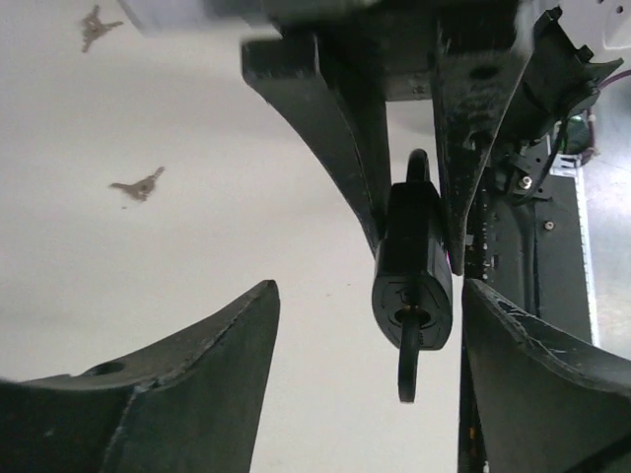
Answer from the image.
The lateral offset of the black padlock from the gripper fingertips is 0.6 inches right.
